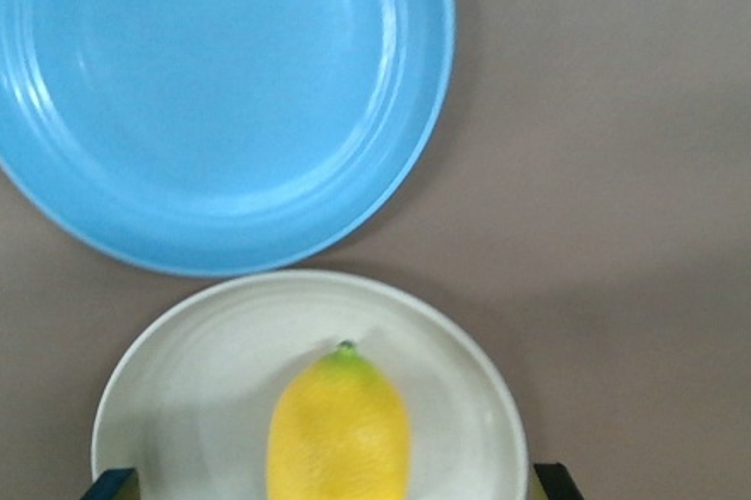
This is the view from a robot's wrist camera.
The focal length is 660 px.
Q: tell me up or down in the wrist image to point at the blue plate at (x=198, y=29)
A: Shift up.
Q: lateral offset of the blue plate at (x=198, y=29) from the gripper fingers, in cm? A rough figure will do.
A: It comes to 6 cm left.
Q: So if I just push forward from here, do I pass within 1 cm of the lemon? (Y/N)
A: N
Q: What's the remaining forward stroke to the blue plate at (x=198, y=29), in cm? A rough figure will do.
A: Around 12 cm forward.
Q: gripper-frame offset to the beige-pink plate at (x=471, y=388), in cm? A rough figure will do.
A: Shift 5 cm right, 2 cm down and 12 cm forward.
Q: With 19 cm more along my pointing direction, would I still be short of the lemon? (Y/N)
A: N
